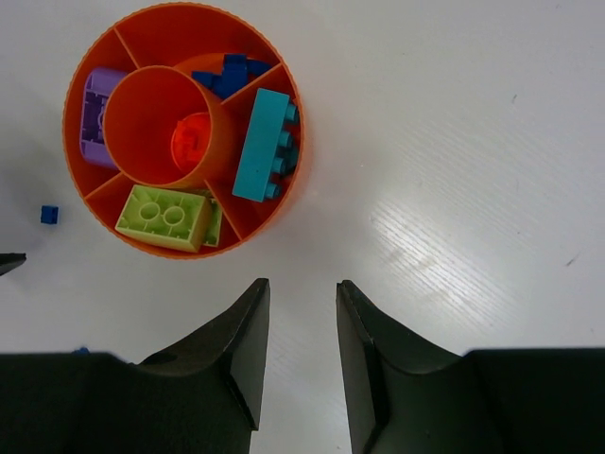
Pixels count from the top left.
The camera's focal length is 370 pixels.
nearest to cam (the central cup at (143, 105)|the table at (425, 189)) - the central cup
which farther pixel (19, 340) or pixel (539, 227) - pixel (19, 340)
the bowl at (171, 39) distance from lens - 9.7 inches
sensor-to-pixel (542, 222) distance - 11.3 inches
camera-to-pixel (192, 126) distance - 9.9 inches
